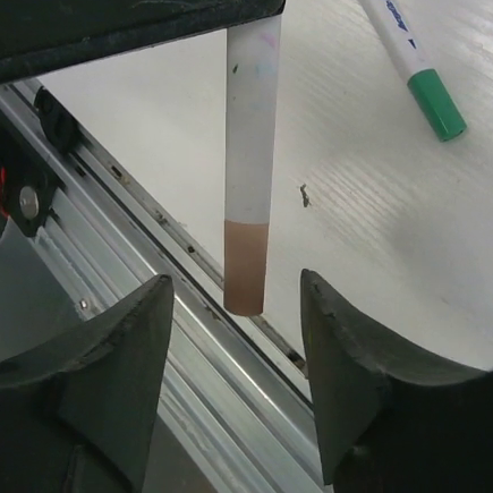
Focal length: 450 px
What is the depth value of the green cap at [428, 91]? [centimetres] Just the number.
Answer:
18.4
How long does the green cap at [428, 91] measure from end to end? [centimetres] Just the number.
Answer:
3.1
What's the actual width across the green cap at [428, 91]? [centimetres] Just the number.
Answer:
1.2
